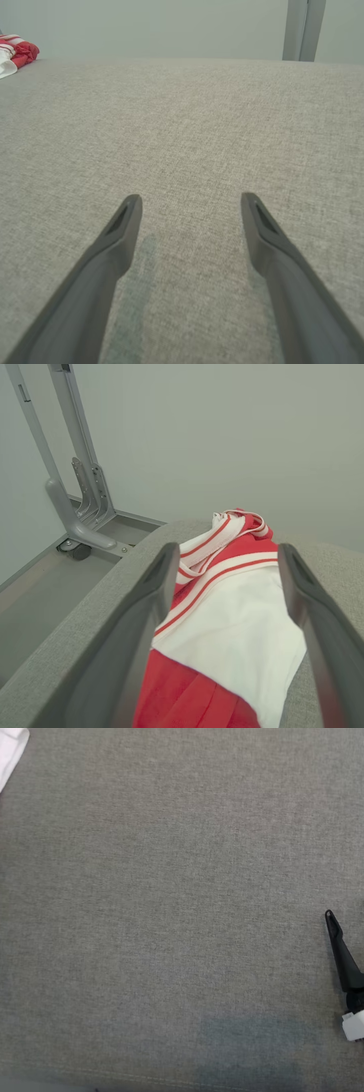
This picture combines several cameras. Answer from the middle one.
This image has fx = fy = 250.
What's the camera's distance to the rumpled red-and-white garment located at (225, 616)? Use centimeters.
19.6
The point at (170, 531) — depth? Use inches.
14.4
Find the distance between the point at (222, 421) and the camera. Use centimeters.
53.4
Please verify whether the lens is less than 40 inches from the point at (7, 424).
Yes
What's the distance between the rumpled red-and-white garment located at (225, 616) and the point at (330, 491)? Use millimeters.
469
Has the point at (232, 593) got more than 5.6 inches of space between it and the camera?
Yes
